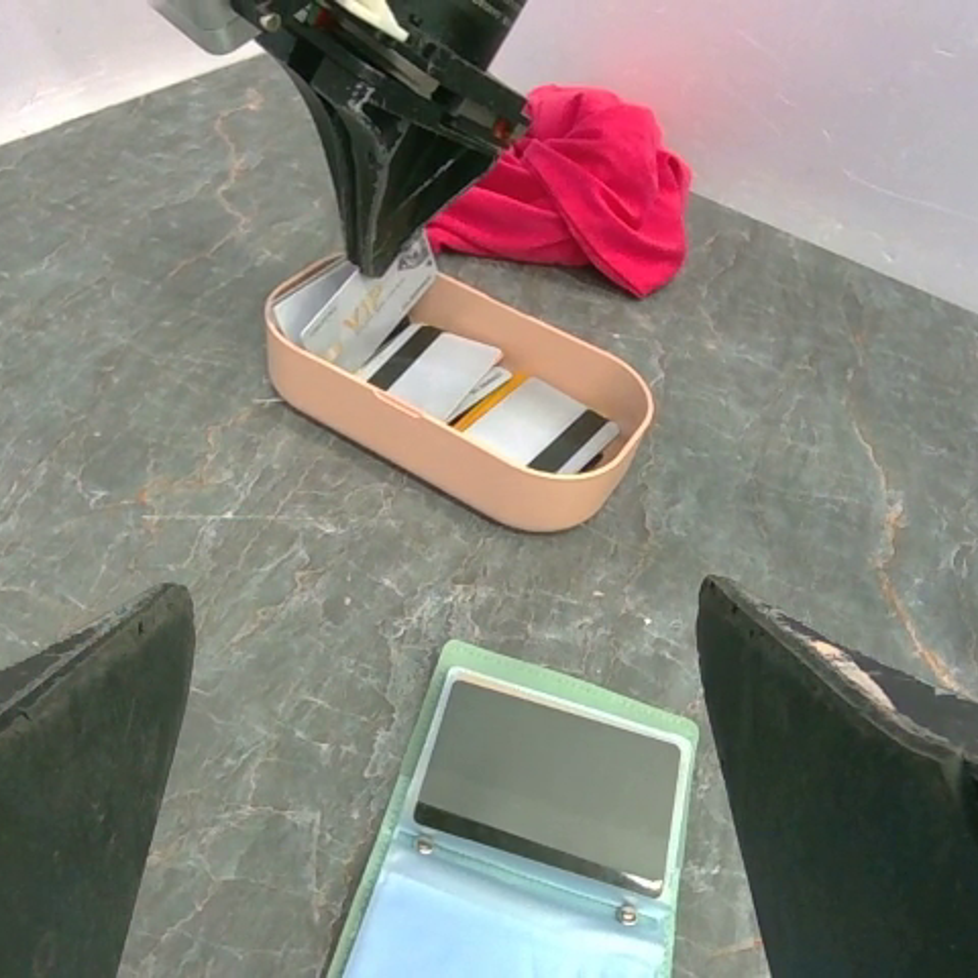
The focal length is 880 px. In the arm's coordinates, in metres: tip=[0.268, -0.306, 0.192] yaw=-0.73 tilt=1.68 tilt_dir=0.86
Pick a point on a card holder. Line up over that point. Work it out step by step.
Card holder: pixel (532, 500)
Spot straight below the gripper: (388, 955)
Offset right in the image ≈ 0.052 m
Offset up in the image ≈ 0.176 m
Image right, in the arm's axes = (cos(yaw), sin(yaw)) = (cos(-0.73), sin(-0.73)) = (0.745, -0.667)
Image up, in the arm's axes = (-sin(yaw), cos(yaw)) = (0.667, 0.745)
Move = offset right · image right + offset up · image up = 0.052 · (0.745, -0.667) + 0.176 · (0.667, 0.745) = (0.156, 0.096) m
Target = tip + move = (0.268, -0.306) + (0.156, 0.096) = (0.424, -0.210) m
Distance to move = √(0.156² + 0.096²) = 0.183 m
Already lined up (within 0.02 m)? 0.183 ≥ 0.02, so no
